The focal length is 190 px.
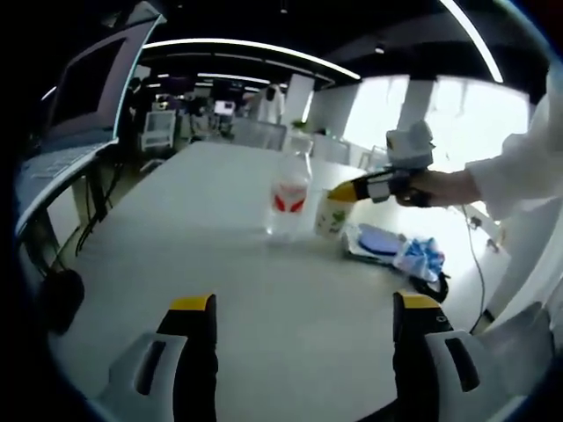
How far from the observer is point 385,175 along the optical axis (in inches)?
10.51

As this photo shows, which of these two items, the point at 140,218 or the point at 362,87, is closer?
the point at 140,218

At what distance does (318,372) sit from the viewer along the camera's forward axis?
5.55 inches

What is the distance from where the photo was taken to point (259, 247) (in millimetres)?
298

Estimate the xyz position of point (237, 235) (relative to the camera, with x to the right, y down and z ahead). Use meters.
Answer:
(-0.107, 0.033, 0.309)

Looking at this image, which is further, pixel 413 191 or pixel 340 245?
pixel 340 245

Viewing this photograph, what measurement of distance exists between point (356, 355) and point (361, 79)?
5268mm

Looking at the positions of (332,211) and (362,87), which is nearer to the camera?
(332,211)

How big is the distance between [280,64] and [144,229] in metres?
5.48

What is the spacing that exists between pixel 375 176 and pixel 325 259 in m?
0.16

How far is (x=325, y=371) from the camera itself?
14.3 centimetres

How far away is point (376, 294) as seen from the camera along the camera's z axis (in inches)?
10.23

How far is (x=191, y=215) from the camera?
316 mm

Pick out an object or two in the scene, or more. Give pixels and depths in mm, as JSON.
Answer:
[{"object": "worktop", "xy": [177, 237], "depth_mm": 256}]

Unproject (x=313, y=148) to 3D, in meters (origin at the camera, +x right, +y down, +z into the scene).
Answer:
(0.132, -0.617, 1.626)

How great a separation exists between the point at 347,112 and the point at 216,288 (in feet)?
16.77

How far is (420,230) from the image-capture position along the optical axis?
56.0cm

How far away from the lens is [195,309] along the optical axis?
80 millimetres
